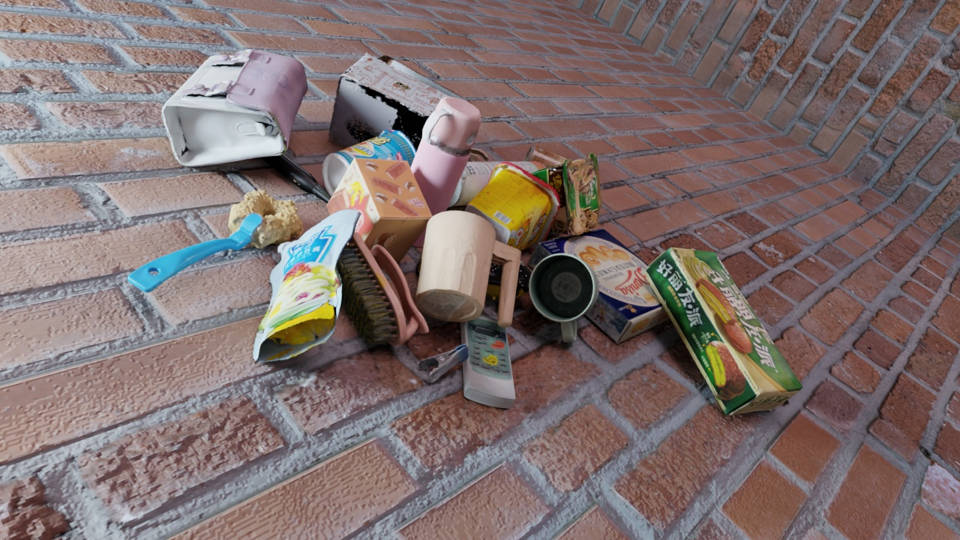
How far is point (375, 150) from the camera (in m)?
0.905
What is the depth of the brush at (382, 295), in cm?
76.2
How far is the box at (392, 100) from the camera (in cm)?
108.8
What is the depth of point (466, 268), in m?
0.761
